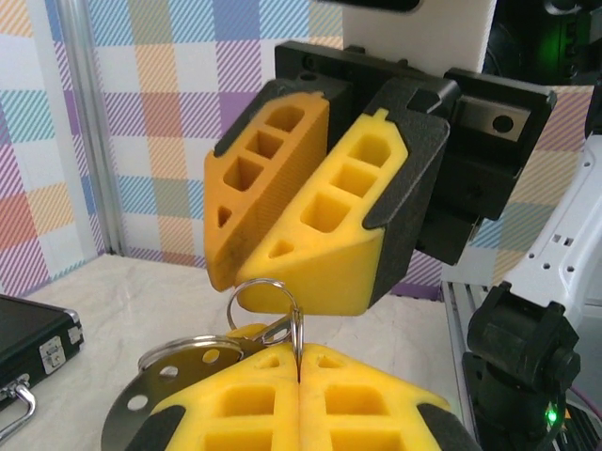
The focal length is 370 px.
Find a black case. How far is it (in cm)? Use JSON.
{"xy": [40, 335], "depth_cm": 44.1}
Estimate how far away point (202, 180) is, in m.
0.780
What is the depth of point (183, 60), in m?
0.703
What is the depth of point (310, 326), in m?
0.565
